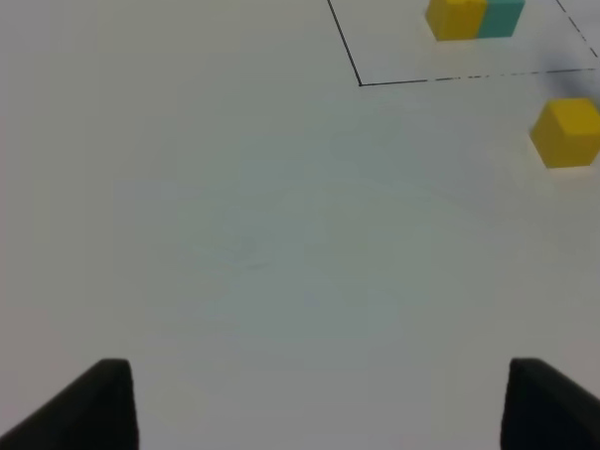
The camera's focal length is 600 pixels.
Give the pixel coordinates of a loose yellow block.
x=568, y=133
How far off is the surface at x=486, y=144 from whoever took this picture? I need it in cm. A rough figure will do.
48 cm
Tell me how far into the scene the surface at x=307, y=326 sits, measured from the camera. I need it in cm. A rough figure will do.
38 cm
